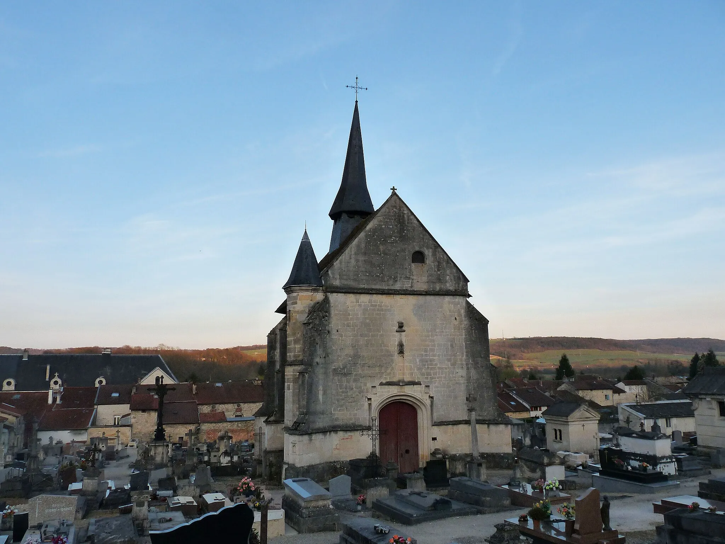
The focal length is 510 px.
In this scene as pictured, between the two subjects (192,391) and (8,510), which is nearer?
(8,510)

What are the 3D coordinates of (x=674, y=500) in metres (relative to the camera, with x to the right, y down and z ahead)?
(6.44, 4.71, 10.60)

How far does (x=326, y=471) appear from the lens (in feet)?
47.4

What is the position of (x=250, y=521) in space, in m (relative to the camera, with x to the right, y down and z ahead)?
(-1.24, 2.77, 5.70)

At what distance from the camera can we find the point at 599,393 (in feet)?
178

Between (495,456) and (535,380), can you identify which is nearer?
(495,456)

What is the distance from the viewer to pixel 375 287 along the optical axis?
52.7ft

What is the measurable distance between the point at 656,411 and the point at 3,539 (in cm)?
2729

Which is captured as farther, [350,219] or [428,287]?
[350,219]

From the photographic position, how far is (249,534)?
5.89 meters

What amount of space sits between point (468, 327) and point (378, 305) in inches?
127

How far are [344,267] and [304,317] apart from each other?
6.39 ft

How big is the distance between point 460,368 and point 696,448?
404 inches

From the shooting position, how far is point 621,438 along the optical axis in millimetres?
18172

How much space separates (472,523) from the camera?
10.6 metres

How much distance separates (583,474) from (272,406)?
34.6ft

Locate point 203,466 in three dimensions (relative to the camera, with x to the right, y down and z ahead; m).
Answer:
(-4.44, 5.45, 14.38)

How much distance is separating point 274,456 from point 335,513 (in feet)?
19.4

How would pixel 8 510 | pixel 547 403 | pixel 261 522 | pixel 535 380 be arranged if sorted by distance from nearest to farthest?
pixel 261 522, pixel 8 510, pixel 547 403, pixel 535 380

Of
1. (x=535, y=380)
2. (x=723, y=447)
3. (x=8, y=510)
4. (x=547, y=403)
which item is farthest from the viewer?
(x=535, y=380)

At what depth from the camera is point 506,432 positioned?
16.3 metres

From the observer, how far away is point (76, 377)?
48.1m

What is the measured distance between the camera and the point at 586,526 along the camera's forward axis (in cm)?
809
